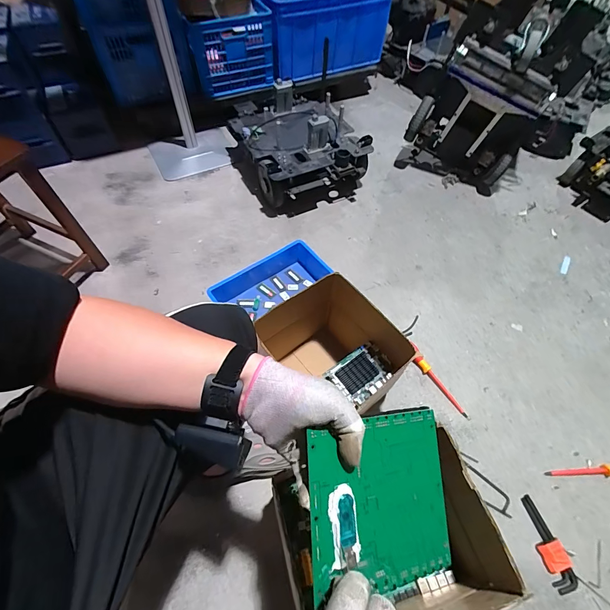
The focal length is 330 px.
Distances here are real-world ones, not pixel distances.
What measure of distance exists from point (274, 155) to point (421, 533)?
118.8 cm

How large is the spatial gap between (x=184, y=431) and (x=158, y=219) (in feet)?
3.430

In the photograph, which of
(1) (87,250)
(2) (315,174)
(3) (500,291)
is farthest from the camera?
(2) (315,174)

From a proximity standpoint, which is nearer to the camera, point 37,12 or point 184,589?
point 184,589

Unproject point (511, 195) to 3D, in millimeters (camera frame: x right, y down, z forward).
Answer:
(869, -460, 1386)

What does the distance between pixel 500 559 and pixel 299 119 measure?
1.423 m

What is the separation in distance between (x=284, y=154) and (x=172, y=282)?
62.6 centimetres

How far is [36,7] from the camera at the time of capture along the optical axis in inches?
41.84

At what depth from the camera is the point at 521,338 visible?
3.287 ft

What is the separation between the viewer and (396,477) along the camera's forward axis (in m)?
0.324

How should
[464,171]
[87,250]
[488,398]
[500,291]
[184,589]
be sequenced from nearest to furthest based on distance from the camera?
[184,589], [488,398], [87,250], [500,291], [464,171]

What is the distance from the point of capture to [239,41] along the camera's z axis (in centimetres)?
142.0

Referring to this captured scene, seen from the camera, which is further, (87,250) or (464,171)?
(464,171)

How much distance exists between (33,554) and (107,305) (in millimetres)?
229

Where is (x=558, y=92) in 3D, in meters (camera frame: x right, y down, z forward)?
(0.837, -0.703, 1.087)

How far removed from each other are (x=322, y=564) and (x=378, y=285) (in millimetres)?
902

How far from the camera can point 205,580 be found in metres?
0.672

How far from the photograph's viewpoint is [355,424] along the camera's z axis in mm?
290

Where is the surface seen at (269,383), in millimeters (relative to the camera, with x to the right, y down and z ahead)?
(-32, 70, 297)

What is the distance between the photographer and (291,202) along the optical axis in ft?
4.363

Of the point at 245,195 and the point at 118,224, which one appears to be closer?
the point at 118,224

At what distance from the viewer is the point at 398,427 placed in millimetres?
334

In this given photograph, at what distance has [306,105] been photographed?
1.434 meters
